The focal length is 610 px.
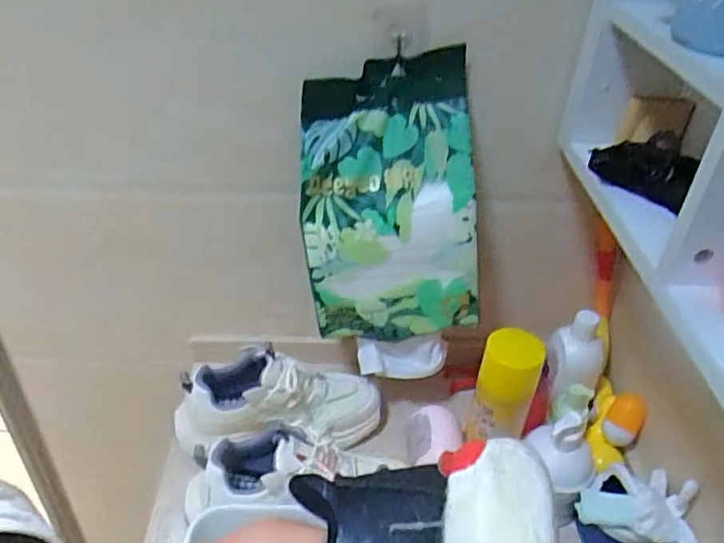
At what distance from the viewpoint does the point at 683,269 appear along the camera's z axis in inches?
18.45

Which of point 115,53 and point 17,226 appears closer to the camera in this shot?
point 115,53

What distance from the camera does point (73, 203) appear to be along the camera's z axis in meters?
0.790

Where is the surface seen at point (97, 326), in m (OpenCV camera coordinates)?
(-0.380, 0.079, 0.880)

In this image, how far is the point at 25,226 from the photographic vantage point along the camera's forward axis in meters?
0.800

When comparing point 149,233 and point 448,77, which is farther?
point 149,233

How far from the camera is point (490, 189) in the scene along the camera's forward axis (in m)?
0.742

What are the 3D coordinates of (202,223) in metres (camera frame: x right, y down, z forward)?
(-0.210, -0.063, 0.808)

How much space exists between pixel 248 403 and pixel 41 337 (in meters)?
0.384

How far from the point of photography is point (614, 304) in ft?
2.617

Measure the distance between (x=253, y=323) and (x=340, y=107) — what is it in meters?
0.373

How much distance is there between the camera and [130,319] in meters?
0.878

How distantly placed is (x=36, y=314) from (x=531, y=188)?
0.697 m

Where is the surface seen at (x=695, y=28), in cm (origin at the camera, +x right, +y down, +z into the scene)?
(24.6, -17.9, 45.1)

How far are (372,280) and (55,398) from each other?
1.999ft

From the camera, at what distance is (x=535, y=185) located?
733 mm

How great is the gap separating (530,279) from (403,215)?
0.756 ft

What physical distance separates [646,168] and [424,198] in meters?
0.223

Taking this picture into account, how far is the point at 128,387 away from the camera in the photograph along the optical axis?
97.0cm

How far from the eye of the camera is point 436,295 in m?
0.717

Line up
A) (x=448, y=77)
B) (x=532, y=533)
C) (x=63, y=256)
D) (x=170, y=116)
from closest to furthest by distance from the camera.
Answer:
1. (x=532, y=533)
2. (x=448, y=77)
3. (x=170, y=116)
4. (x=63, y=256)

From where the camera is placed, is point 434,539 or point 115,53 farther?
point 115,53

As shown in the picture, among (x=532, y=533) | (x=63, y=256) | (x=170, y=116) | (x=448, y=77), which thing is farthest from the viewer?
(x=63, y=256)
